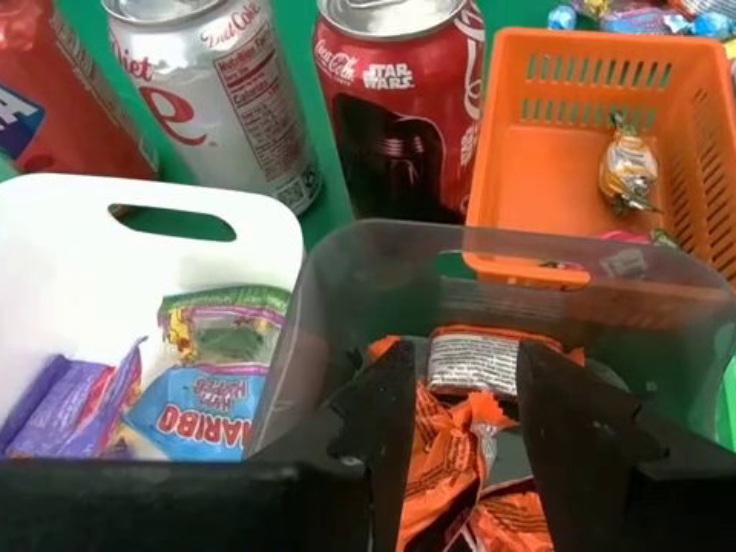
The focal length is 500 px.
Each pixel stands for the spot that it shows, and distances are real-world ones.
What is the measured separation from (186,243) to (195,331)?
0.130 feet

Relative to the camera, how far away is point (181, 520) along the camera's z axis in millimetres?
37

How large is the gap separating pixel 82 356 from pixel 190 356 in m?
0.06

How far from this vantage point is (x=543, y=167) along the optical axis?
0.903 ft

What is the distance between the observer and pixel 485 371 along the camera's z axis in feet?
0.64

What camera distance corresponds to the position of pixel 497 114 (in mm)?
250

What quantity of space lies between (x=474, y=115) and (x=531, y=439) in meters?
0.15

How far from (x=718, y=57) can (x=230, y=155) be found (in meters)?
0.24

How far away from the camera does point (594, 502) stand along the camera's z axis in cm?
6.6

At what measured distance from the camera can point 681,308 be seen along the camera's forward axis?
6.35 inches

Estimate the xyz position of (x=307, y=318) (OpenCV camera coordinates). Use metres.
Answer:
(-0.020, 0.014, 0.173)

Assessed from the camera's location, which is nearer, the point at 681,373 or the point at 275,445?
the point at 275,445

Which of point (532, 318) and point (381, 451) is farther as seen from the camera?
point (532, 318)

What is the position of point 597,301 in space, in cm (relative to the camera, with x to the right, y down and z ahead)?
(8.6, 0.9, 18.1)

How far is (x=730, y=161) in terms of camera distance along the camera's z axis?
7.89 inches

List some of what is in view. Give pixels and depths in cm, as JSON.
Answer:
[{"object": "dark-labelled packet", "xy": [469, 361], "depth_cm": 19.8}]

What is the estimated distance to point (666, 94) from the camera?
10.09 inches

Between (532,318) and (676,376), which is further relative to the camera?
(532,318)
